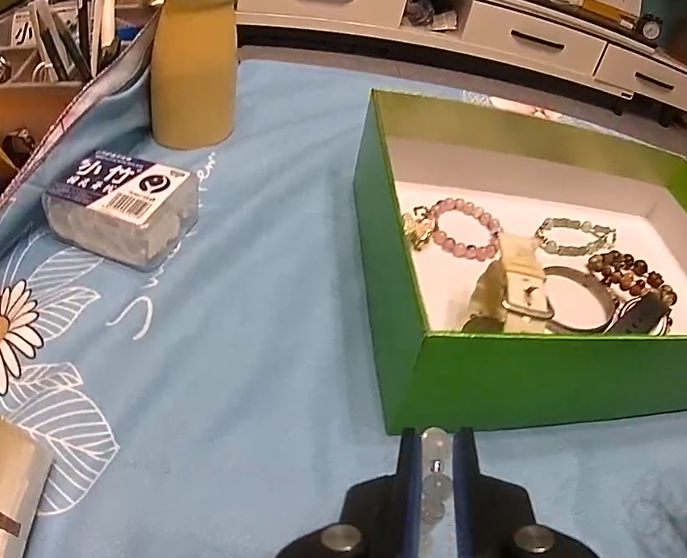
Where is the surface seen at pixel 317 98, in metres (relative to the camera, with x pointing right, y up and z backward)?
(-0.028, 0.167, -0.440)

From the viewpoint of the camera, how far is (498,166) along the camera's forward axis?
1.145ft

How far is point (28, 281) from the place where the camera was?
246mm

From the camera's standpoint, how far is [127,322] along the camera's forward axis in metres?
0.236

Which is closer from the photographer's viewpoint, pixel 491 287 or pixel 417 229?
pixel 491 287

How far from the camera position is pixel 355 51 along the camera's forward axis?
5.732 feet

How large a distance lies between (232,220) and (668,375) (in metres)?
0.261

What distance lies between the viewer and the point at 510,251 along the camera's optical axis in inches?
9.03

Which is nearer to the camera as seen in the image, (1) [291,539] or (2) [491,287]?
(1) [291,539]

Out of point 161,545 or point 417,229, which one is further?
point 417,229

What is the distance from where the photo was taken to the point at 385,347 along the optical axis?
0.224m

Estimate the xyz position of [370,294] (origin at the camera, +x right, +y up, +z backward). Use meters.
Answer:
(0.014, -0.008, -0.263)

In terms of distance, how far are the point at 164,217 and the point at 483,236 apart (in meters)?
0.206

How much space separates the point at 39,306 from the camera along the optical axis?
0.763ft

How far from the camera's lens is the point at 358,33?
1654mm

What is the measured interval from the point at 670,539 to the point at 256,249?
276mm

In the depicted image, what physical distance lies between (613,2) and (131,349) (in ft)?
7.718

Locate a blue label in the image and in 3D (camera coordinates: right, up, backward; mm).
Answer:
(119, 208), at (-124, 40, -253)
